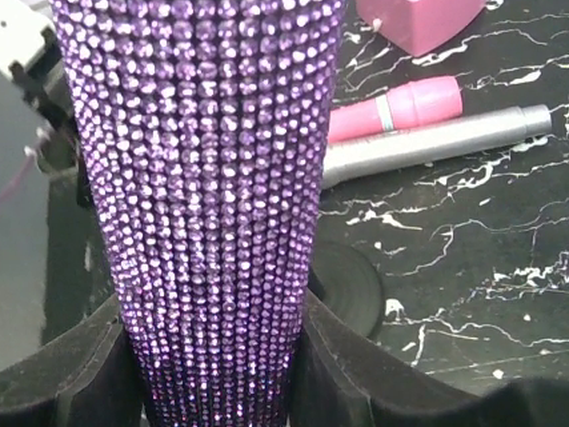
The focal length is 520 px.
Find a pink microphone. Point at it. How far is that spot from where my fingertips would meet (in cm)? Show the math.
Where the fingertips would meet: at (217, 292), depth ≈ 14.9 cm
Pink microphone: at (431, 100), depth ≈ 45.9 cm
Forward = object depth − fingertip depth = 45.9 − 14.9 = 31.0 cm
Right of the fingertips ≈ 18.5 cm
Down from the fingertips ≈ -12.7 cm
Total distance = √(forward² + right² + down²) = √(31.0² + 18.5² + (-12.7)²) = 38.3 cm
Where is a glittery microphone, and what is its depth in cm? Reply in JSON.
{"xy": [197, 7], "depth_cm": 5.5}
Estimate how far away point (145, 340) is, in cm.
9.5
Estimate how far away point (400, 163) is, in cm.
46.5
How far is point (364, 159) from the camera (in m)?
0.47
